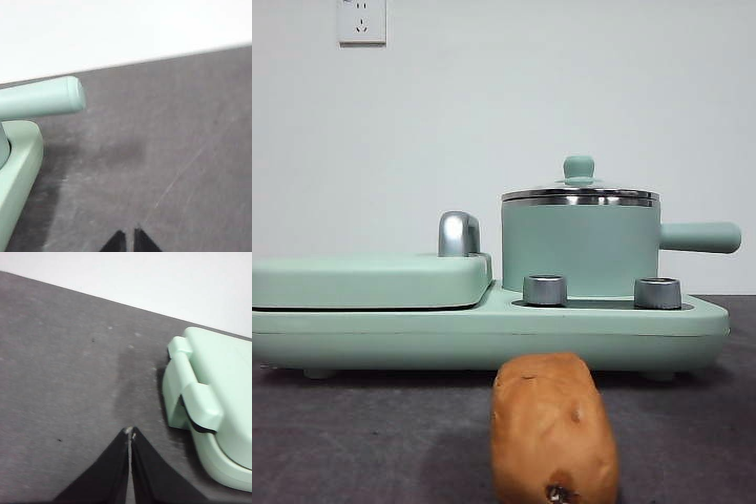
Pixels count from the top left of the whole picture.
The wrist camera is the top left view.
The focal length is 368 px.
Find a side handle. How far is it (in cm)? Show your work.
Location: (35, 97)
Edges: (31, 83), (37, 116)
Span in the image = sqrt((37 - 31)**2 + (116 - 83)**2) = 34 px
Real span ~ 2.8 cm
Depth = focal length * real span / span in the image = 368 * 2.8 / 34 = 30.3 cm
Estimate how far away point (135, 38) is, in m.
0.68
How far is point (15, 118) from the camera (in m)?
0.32
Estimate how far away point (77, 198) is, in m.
0.36
